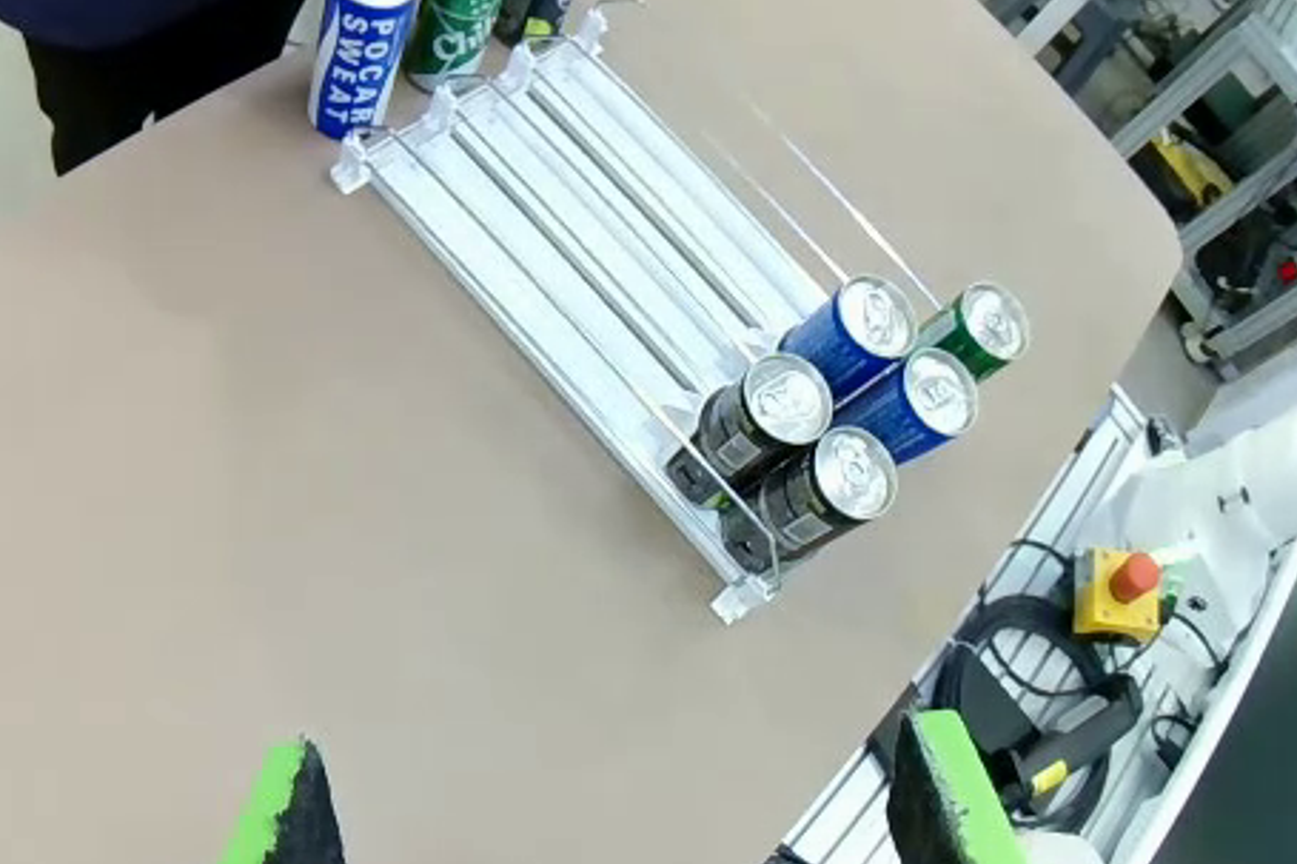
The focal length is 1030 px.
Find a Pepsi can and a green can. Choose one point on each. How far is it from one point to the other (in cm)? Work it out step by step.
Pepsi can: pixel (862, 329), depth ~ 54.1 cm
Green can: pixel (982, 329), depth ~ 56.9 cm
Gap across the image ~ 8.6 cm
Depth gap = 56.9 - 54.1 = 2.8 cm
Total distance = sqrt(gap across the image**2 + depth gap**2) = sqrt(8.6**2 + 2.8**2) = 9.0 cm
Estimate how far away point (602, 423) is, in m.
0.628
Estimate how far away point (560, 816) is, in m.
0.549
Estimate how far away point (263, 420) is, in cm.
57.6
